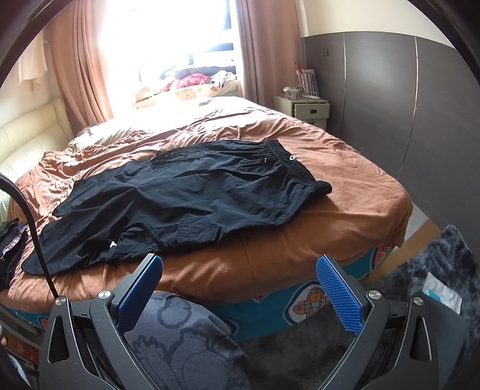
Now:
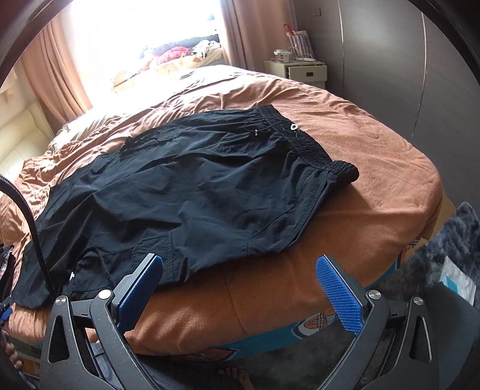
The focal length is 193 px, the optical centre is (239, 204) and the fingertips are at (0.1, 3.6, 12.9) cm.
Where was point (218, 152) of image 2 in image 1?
[239, 170]
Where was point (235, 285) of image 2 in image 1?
[249, 246]
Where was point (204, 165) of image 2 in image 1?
[229, 177]
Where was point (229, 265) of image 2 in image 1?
[246, 234]
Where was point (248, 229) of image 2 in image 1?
[258, 214]
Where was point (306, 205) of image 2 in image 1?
[294, 204]
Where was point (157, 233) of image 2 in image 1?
[196, 216]
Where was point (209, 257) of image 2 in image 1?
[236, 225]
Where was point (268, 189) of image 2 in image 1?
[271, 196]
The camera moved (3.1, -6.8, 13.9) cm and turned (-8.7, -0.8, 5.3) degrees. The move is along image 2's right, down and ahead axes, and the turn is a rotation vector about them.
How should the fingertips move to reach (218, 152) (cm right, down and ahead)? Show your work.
In image 1: (239, 170)
Lens distortion: small
Without the rotation = (239, 170) rotated by (8.7, 0.8, -5.3) degrees = (237, 139)
Disparity in x = 237 - 218 = 19 px
Pixels from centre = 237 - 239 = -2 px
Depth = (focal length * move right - pixels from centre * move ahead) / disparity = (193 * 3.1 - (-2) * 13.9) / 19 = (598.3 - (-27.8)) / 19 = 626.1 / 19 = 33.0 cm
Right of the camera ~ -3.5 cm
Down from the camera ~ -9.2 cm
From the fingertips = (right, down, depth) - fingertips = (-3.5, -9.2, 33.0) - (0.1, 3.6, 12.9) = (-3.6, -12.8, 20.1) cm
Between the fingers? no
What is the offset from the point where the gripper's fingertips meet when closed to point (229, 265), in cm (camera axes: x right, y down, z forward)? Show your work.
In image 1: (246, 234)
Lens distortion: small
Without the rotation = (246, 234) rotated by (8.7, 0.8, -5.3) degrees = (250, 204)
Disparity in y = 204 - 265 = -61 px
Pixels from centre = 204 - 204 = 0 px
Depth = (focal length * move down - pixels from centre * move ahead) / disparity = (193 * (-6.8) - 0 * 13.9) / (-61) = (-1312.4 - 0) / (-61) = -1312.4 / (-61) = 21.5 cm
Right of the camera ~ -1.1 cm
Down from the camera ~ 7.1 cm
From the fingertips = (right, down, depth) - fingertips = (-1.1, 7.1, 21.5) - (0.1, 3.6, 12.9) = (-1.2, 3.5, 8.6) cm
Between the fingers? no
